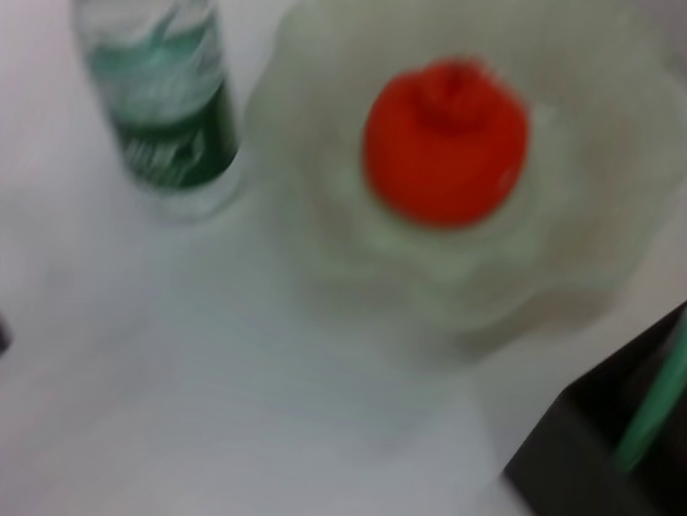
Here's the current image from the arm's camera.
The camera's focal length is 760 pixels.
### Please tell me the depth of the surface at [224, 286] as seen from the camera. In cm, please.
38.9 cm

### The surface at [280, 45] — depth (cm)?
38.3 cm

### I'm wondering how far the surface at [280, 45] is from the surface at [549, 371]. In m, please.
0.209 m

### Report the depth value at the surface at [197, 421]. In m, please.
0.356 m

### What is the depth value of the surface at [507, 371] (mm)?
367 mm

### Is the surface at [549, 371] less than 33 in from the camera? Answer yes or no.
Yes

